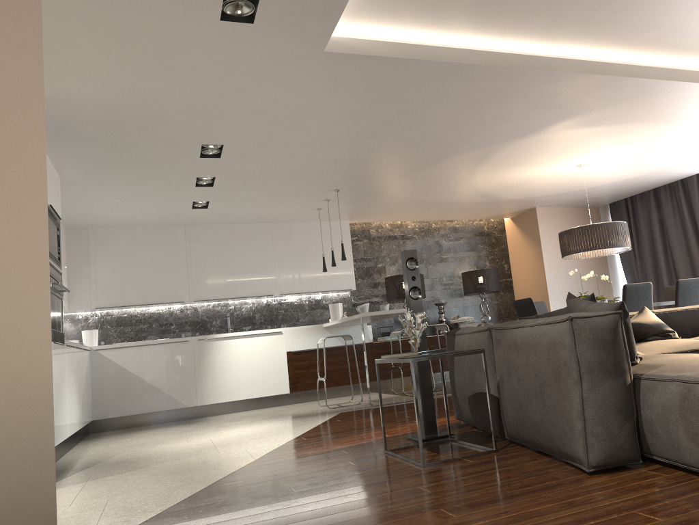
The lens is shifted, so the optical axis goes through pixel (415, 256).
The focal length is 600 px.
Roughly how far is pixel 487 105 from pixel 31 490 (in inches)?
161

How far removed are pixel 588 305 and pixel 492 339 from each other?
754mm

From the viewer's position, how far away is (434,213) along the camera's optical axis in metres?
9.10

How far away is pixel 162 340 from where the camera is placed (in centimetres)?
736

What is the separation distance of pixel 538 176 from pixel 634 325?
11.4 ft

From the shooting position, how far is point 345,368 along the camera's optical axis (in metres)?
8.15

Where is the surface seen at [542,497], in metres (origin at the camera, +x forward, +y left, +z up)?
(2.32, -0.49, -0.93)

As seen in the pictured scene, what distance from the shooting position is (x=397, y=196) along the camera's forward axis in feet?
25.5

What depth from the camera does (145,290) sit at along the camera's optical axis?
7700 mm

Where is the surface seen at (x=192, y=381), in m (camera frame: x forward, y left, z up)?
(7.41, 2.75, -1.53)

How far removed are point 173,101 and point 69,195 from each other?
2.67 m

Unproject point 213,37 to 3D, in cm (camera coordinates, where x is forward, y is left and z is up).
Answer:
(347, 117, 126)

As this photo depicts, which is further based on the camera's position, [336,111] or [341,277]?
[341,277]

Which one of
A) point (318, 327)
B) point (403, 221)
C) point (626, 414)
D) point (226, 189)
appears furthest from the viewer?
point (403, 221)

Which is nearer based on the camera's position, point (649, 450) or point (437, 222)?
point (649, 450)

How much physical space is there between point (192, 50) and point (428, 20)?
149 centimetres

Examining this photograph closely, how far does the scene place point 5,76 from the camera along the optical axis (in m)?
1.99

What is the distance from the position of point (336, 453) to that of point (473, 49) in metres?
2.95

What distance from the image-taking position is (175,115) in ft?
14.7

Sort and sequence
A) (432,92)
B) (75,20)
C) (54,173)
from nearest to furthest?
(75,20) → (432,92) → (54,173)

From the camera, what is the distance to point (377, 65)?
13.3ft

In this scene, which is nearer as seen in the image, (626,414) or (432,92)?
(626,414)

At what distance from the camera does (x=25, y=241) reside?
2045 millimetres
